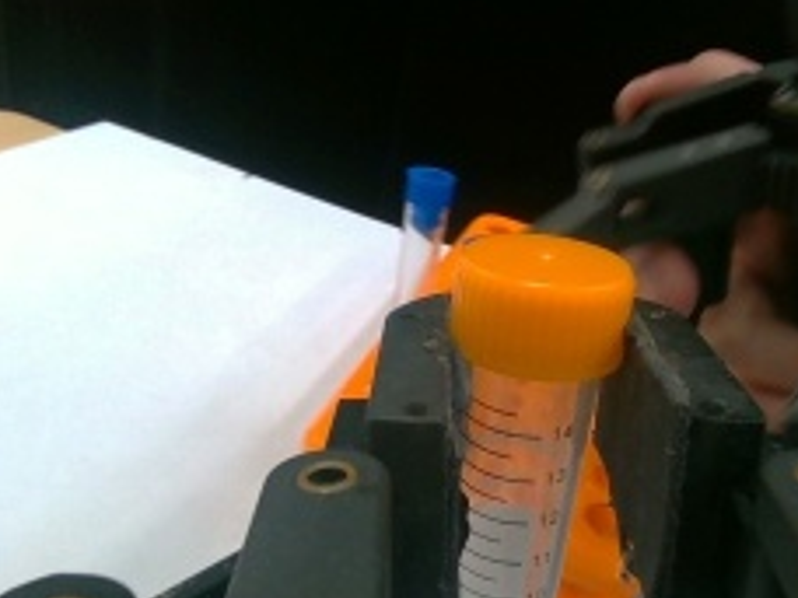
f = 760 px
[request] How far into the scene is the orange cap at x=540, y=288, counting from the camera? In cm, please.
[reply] about 9.0 cm
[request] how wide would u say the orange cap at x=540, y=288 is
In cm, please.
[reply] about 2.1 cm
